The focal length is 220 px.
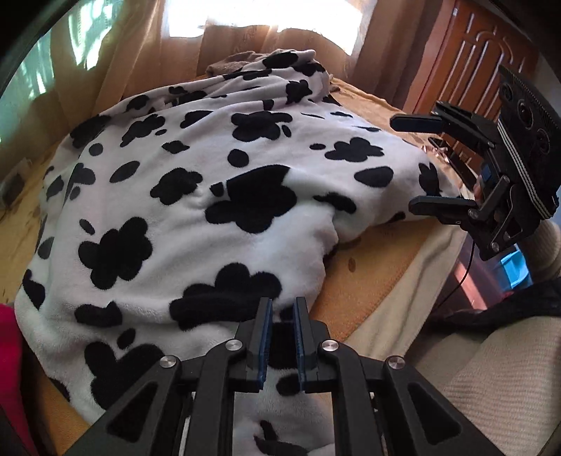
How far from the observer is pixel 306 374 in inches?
2.65

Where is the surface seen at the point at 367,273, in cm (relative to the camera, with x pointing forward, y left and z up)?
(16.3, -6.8, -2.0)

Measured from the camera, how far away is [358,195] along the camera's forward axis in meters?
0.151

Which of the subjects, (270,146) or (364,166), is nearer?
(364,166)

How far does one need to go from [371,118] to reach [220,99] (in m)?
0.280

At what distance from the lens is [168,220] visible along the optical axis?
0.144m

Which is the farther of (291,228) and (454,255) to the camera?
(454,255)

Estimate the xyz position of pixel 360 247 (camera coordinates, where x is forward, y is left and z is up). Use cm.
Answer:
(17.5, -6.6, 0.0)

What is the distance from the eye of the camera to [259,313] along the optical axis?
100mm

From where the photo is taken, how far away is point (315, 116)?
25.6 cm

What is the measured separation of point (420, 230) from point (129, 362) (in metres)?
0.274

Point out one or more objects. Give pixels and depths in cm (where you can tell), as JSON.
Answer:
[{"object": "bed", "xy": [372, 281], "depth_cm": 16.0}, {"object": "grey-brown knit garment", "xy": [231, 65], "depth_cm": 34.3}, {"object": "cow-print fleece", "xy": [217, 196], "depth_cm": 15.7}, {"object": "carved wooden door", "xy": [466, 70]}]

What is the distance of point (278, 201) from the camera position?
0.515ft

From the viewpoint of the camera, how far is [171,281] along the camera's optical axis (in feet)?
0.392

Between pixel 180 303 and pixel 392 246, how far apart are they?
17.7cm

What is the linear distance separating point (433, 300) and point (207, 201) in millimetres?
211

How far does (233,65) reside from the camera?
343 mm

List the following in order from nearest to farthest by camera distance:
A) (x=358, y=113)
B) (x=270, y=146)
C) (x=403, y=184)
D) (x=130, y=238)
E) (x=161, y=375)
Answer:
(x=161, y=375) → (x=130, y=238) → (x=403, y=184) → (x=270, y=146) → (x=358, y=113)
